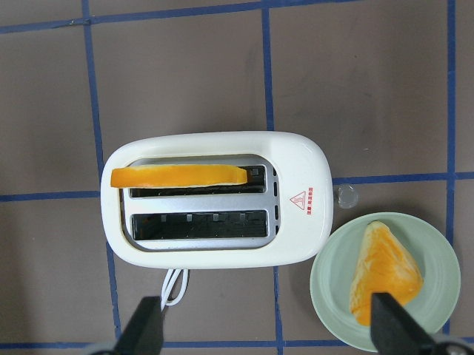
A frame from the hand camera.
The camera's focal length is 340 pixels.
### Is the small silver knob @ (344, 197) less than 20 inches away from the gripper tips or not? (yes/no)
yes

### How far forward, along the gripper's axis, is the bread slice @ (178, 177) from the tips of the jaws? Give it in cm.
about 6.5 centimeters

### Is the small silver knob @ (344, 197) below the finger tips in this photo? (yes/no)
no

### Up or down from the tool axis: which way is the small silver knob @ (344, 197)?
up

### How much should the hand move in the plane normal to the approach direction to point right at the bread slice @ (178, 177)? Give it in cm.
5.1 centimeters to the left; 5.3 centimeters up

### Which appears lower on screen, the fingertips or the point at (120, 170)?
the fingertips

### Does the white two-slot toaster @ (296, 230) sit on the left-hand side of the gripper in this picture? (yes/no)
no

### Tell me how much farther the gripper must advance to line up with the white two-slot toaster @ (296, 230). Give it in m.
about 0.156 meters

